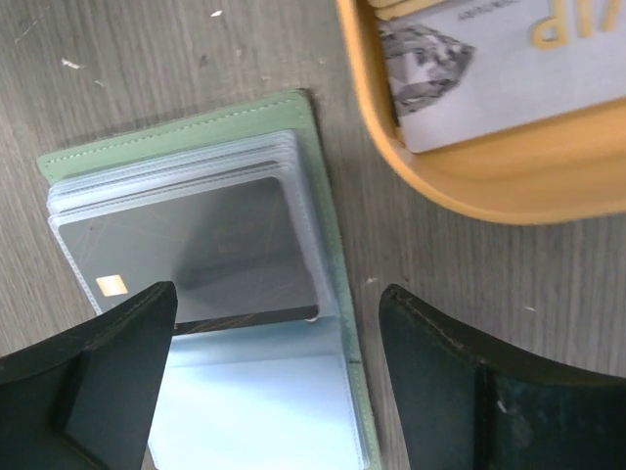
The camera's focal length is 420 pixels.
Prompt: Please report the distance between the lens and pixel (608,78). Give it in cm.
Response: Estimated at 11.5 centimeters.

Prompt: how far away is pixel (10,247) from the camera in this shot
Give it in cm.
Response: I'd say 17.4 centimeters.

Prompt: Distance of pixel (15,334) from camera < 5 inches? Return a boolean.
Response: false

